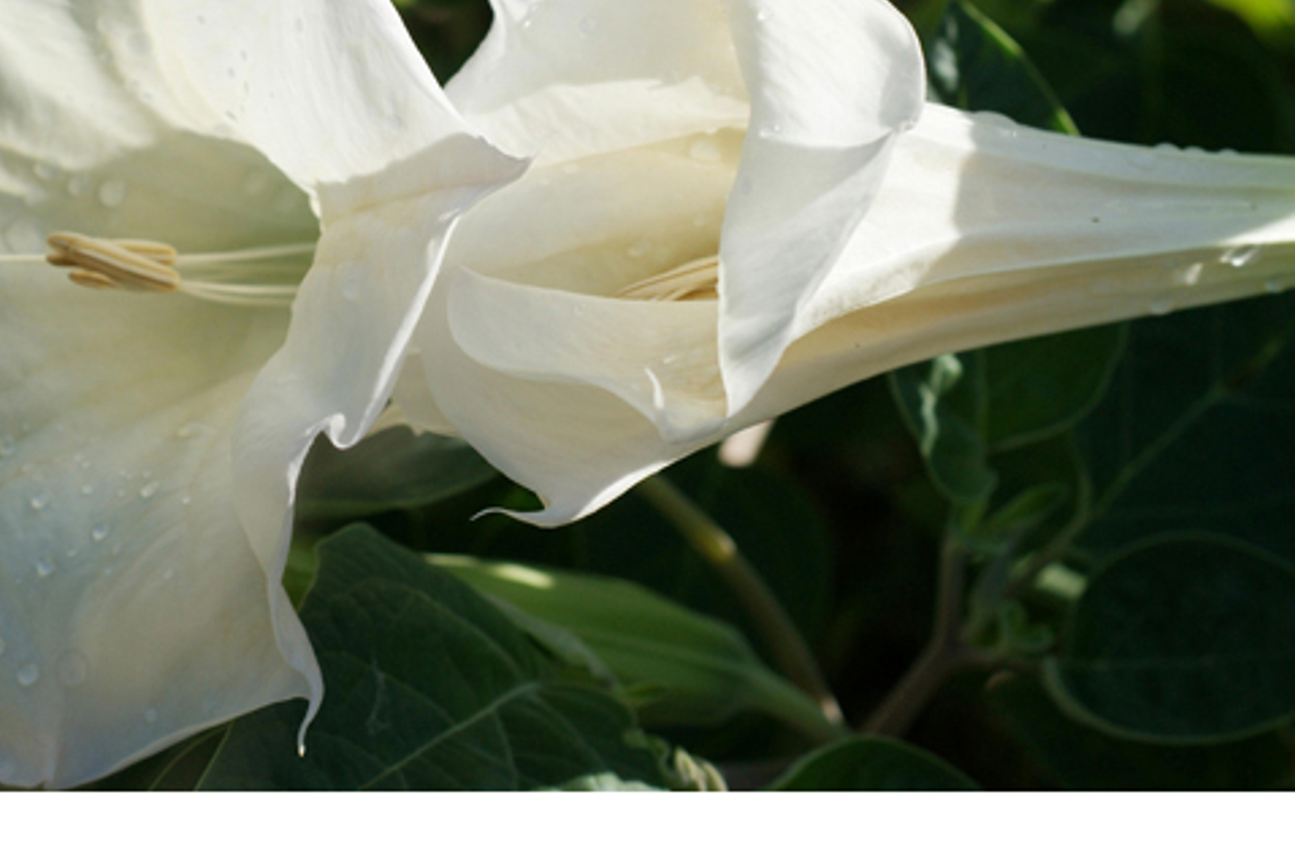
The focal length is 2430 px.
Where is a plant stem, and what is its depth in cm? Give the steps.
Position in the image: (743, 589)
Edge pixels: (656, 475), (841, 722)
Span in pixels = √((841 - 656)² + (722 - 475)²) = 309 px
True span ≈ 4.3 cm
Depth = focal length · true span / span in pixels = 2430 · 4.3 / 309 = 33.8 cm
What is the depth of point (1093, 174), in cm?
26.8
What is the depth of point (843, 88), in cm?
23.9
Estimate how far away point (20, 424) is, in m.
0.274
